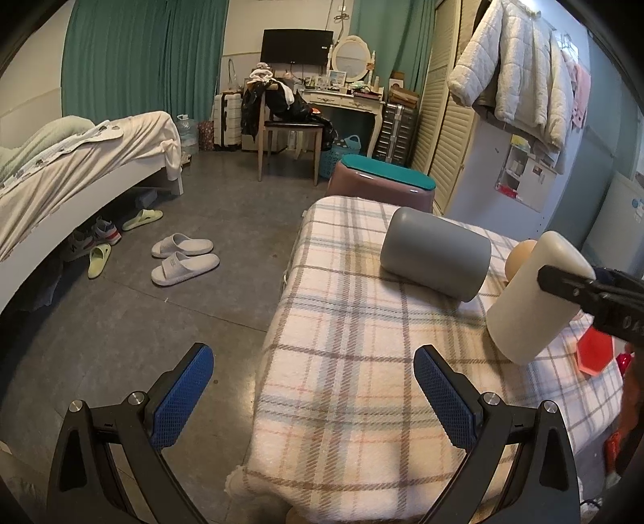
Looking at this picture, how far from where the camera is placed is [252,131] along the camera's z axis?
61.32 inches

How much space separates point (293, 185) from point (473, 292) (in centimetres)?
166.8

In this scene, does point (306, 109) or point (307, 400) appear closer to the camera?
point (307, 400)

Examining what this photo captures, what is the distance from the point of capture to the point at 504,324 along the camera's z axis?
6.21 inches

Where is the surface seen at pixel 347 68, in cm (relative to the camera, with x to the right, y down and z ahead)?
(34.3, -205.1, 179.7)

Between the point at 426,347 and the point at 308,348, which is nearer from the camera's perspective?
the point at 426,347

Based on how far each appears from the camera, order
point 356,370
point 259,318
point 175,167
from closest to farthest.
point 356,370, point 259,318, point 175,167

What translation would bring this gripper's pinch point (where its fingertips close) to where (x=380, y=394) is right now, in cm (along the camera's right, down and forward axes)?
(4.7, 4.6, 2.1)

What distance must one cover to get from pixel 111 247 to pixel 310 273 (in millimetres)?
1307

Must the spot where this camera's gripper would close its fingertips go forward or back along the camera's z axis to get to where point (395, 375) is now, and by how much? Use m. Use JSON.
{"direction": "forward", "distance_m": 0.032}

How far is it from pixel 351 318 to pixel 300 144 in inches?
99.55

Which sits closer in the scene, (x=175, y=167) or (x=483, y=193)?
(x=483, y=193)

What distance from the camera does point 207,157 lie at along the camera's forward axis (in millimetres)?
2140

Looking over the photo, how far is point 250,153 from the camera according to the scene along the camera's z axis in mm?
2257

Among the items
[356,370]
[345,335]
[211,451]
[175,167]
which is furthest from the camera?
[175,167]

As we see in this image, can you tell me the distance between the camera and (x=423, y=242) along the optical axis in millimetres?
205

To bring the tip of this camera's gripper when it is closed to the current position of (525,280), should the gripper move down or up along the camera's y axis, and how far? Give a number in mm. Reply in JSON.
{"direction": "up", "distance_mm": 31}

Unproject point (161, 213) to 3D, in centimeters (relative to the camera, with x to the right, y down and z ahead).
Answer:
(-88.3, -36.7, 122.2)

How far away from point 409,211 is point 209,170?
2082mm

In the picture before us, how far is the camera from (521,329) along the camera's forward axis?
0.141 metres

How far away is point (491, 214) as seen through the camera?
1063mm

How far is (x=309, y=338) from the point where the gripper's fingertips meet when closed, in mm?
53

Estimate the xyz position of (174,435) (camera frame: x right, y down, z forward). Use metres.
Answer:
(-0.048, 0.055, 0.062)

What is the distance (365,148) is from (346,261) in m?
2.319

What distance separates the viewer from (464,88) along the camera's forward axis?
0.555 m

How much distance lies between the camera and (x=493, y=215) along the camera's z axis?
1.060 m
